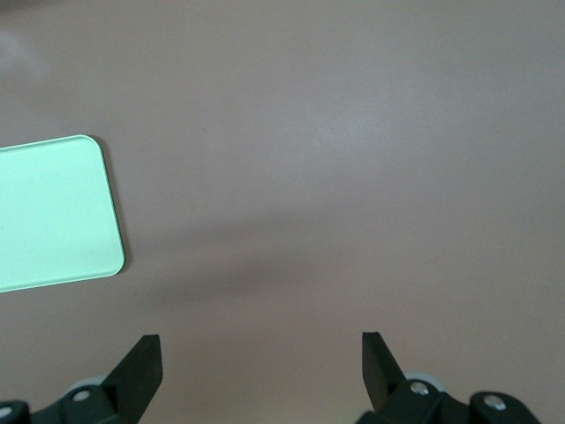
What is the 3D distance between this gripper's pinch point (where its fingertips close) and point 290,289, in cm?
48.8

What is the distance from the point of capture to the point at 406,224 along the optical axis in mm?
623

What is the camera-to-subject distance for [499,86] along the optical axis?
58.8 centimetres

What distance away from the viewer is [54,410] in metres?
0.103

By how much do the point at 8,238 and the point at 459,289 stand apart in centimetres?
85.9

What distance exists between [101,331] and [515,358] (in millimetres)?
802

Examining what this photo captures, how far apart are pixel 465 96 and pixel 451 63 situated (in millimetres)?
63

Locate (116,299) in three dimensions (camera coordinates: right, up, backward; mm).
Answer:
(-327, -166, -659)

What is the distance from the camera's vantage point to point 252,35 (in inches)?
23.28

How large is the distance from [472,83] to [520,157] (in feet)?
0.515

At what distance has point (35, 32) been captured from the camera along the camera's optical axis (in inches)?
23.71

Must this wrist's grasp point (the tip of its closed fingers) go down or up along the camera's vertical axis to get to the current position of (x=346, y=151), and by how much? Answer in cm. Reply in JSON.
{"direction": "up", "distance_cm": 17.0}

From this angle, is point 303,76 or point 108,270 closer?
point 303,76

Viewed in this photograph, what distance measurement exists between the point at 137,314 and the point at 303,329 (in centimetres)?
32.3

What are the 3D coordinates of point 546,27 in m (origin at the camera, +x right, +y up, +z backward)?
(0.442, 0.314, -0.574)

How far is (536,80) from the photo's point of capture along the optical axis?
23.02 inches

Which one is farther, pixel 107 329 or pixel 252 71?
pixel 107 329

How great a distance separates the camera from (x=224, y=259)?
2.105 ft

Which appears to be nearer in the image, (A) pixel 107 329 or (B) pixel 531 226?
(B) pixel 531 226

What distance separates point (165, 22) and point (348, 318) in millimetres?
629

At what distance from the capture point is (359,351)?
0.654 meters

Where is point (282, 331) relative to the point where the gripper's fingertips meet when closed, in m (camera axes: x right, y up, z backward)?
(0.006, -0.167, -0.491)

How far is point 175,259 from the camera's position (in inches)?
25.38

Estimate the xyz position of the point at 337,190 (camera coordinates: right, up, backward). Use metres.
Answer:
(0.096, 0.042, -0.619)

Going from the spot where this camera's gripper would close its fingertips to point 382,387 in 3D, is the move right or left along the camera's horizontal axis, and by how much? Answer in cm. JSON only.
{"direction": "right", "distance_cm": 4.4}
